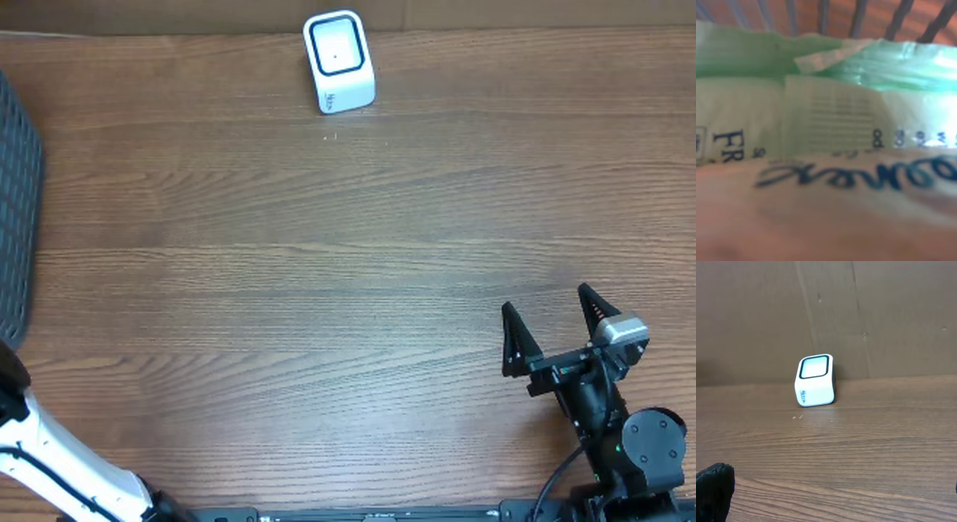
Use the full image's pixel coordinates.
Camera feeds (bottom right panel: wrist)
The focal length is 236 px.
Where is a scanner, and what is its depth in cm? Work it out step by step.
Pixel: (815, 380)
Opposite edges: (794, 383), (835, 378)
Apparent size = √((835 − 794)² + (383 − 378)²) = 41 px
Actual size ≈ 9.4 cm
Depth = focal length × actual size ÷ apparent size = 236 × 9.4 ÷ 41 = 54.1 cm
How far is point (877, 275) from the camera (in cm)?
53.1
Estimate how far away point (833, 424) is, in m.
0.473
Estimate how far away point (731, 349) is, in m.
0.766
